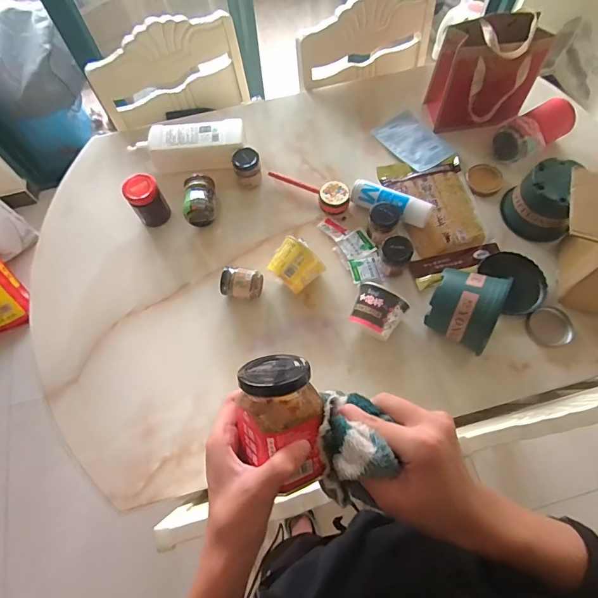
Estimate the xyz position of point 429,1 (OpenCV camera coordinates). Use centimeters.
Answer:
(31.5, -71.7, 95.7)

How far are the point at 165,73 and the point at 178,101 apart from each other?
0.268 feet

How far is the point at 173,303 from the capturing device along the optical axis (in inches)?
30.44

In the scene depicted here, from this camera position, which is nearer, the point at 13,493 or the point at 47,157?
the point at 13,493

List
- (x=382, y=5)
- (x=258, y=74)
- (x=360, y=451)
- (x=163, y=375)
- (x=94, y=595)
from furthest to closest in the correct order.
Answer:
1. (x=258, y=74)
2. (x=94, y=595)
3. (x=382, y=5)
4. (x=163, y=375)
5. (x=360, y=451)

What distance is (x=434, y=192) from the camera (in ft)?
2.75

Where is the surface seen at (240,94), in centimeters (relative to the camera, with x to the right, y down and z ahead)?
(-16.3, -56.8, 110.5)

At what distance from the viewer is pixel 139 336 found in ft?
2.48

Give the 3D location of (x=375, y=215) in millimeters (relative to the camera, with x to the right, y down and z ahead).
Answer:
(149, -162, 768)

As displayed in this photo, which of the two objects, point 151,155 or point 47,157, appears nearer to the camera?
point 151,155

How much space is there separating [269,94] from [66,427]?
7.627 ft

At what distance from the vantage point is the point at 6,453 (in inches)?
54.72

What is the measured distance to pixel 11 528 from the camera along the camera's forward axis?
1.30 metres

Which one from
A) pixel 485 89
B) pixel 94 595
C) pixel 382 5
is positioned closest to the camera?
pixel 485 89

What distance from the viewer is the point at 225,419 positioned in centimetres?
34.2

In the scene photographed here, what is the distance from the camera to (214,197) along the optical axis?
0.84 m

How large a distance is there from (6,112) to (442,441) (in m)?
1.98

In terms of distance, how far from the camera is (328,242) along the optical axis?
2.710 ft

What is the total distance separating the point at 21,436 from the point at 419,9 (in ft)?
5.93

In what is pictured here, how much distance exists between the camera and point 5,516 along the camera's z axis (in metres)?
1.31

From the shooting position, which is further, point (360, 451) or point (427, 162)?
point (427, 162)

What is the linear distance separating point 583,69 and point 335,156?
1552 mm

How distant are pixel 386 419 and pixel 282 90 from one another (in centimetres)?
253.0
